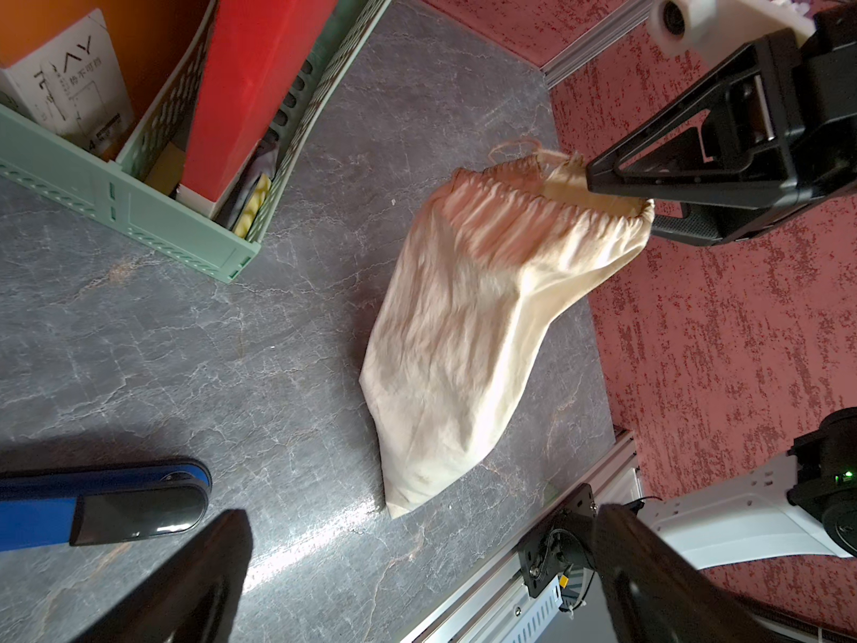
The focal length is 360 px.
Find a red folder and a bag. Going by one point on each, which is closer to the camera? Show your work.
Red folder: pixel (263, 36), depth: about 11.9 cm
Bag: pixel (513, 242), depth: about 20.2 cm
Depths: 11.9 < 20.2
Closer to the camera: red folder
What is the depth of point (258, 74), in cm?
13.2
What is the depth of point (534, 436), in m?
0.552
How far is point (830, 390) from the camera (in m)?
0.541
